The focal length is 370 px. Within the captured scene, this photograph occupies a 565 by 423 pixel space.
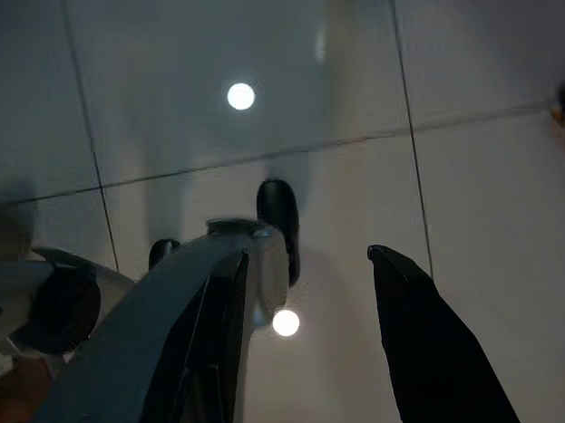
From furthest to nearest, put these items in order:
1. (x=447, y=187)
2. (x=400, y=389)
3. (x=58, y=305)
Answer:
(x=447, y=187) → (x=58, y=305) → (x=400, y=389)

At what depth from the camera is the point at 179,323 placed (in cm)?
8.0

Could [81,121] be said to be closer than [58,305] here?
No

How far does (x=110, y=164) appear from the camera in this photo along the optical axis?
2.125ft

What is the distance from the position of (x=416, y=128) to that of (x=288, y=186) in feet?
0.74

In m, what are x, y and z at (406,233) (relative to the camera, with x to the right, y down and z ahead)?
(0.204, 0.035, 0.605)

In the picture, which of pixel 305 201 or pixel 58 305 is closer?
pixel 58 305

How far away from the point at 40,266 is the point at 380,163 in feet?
1.58

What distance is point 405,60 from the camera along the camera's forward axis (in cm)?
57.7

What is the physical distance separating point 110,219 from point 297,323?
0.38 meters

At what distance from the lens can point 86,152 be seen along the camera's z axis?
65.1cm

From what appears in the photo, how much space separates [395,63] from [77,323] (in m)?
0.56

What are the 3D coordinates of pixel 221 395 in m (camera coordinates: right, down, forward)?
(-0.012, 0.035, 0.071)

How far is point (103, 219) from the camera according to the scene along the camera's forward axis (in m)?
0.66

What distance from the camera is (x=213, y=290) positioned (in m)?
0.09

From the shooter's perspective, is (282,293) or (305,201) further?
(305,201)

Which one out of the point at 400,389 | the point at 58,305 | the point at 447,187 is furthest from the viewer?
the point at 447,187

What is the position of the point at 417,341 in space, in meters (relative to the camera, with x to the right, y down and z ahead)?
(0.028, 0.027, 0.077)

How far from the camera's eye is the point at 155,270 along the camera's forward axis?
0.638 ft

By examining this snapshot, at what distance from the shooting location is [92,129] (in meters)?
0.64

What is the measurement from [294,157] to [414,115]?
0.664ft

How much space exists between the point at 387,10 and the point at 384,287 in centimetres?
59.4

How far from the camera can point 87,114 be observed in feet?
2.11
